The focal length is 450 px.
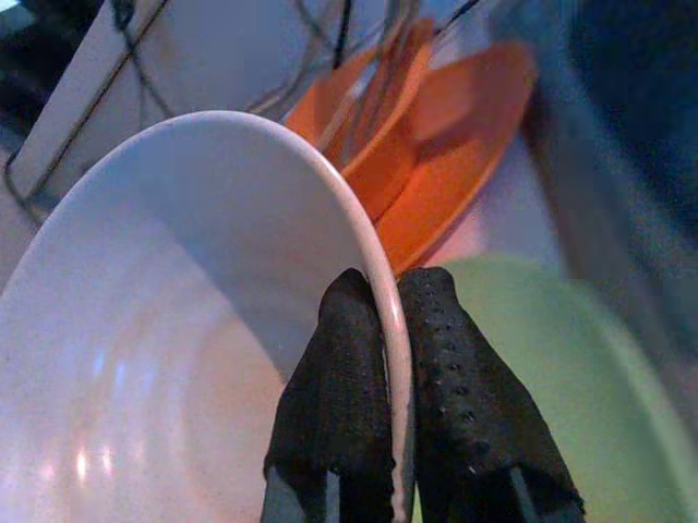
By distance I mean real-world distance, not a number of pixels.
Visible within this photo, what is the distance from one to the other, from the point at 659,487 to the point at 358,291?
0.274 feet

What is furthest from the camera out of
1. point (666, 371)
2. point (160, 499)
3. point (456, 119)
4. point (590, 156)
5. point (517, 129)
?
point (456, 119)

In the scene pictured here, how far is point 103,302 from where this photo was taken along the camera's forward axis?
0.526ft

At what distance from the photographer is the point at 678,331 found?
0.124 metres

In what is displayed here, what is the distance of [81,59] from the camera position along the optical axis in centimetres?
47.0

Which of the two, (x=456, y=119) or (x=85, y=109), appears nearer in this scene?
(x=456, y=119)

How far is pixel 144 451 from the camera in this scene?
6.00 inches

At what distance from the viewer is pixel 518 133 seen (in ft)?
0.765

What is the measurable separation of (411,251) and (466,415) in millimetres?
177

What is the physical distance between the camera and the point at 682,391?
0.377 feet

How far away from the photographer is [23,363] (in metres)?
0.151

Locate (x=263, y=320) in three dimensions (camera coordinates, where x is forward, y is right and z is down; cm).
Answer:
(14.9, -3.0, 1.9)

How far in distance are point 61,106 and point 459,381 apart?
0.622 metres

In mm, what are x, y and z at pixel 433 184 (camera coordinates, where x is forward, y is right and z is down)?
(259, 49, -47)

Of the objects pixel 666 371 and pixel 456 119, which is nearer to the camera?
pixel 666 371

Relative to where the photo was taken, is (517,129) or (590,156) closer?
(590,156)

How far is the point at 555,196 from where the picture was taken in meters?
0.191

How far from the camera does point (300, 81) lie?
0.462 m

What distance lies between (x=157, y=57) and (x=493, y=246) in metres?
0.433

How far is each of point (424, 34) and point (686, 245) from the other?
182 mm

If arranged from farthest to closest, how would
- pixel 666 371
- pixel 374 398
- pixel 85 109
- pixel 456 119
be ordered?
pixel 85 109 > pixel 456 119 > pixel 666 371 > pixel 374 398

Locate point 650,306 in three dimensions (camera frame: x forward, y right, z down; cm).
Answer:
(13.4, 9.3, 1.3)
